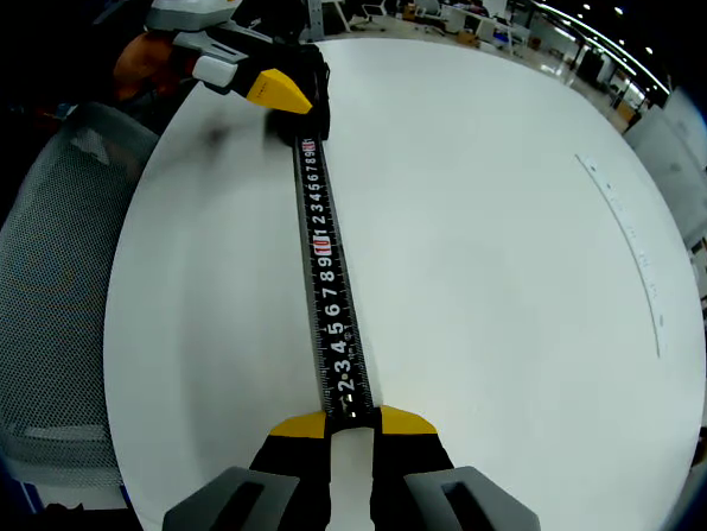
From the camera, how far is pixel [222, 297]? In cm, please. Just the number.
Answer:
14.5
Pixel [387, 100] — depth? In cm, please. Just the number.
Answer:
23.8
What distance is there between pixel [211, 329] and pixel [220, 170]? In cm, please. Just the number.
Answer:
14.3
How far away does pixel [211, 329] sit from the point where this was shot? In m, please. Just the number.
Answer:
0.136
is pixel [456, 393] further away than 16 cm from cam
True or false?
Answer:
False.
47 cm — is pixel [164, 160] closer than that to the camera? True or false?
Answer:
True.
